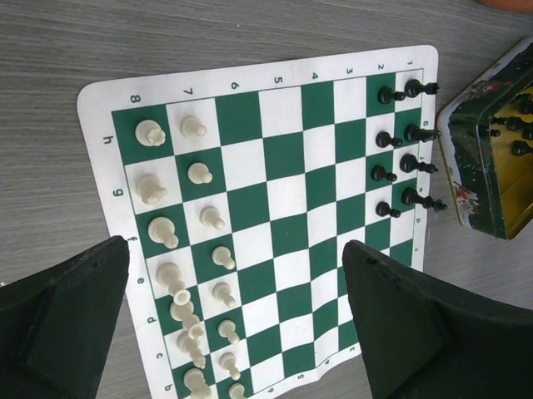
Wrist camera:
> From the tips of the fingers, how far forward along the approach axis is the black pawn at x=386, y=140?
18.4 cm
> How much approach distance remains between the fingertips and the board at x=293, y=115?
16.2 cm
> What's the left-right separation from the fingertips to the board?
right: 4.6 cm
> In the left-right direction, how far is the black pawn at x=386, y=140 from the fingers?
right: 14.3 cm
